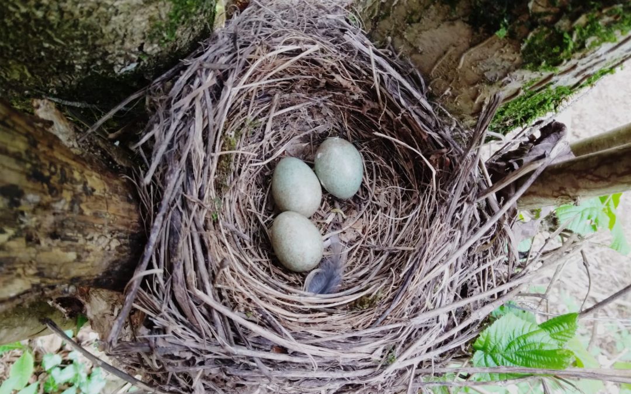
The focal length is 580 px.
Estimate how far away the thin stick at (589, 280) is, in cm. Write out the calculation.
Opposite edges: (583, 249), (583, 310)
True span ≈ 2.4 cm
Span in the image = 310 - 249 = 61 px
Distance from the camera = focal length * true span / span in the image = 580 * 2.4 / 61 = 22.8 cm
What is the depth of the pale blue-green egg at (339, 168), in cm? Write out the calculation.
Opposite edges: (339, 137), (339, 198)
True span ≈ 2.6 cm
Span in the image = 198 - 137 = 61 px
Distance from the camera = focal length * true span / span in the image = 580 * 2.6 / 61 = 24.7 cm
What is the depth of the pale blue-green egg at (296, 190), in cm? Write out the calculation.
Opposite edges: (296, 157), (296, 212)
True span ≈ 2.3 cm
Span in the image = 212 - 157 = 55 px
Distance from the camera = focal length * true span / span in the image = 580 * 2.3 / 55 = 24.3 cm
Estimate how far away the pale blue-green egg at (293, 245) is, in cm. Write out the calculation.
Opposite edges: (296, 212), (296, 272)
True span ≈ 2.4 cm
Span in the image = 272 - 212 = 60 px
Distance from the camera = focal length * true span / span in the image = 580 * 2.4 / 60 = 23.2 cm
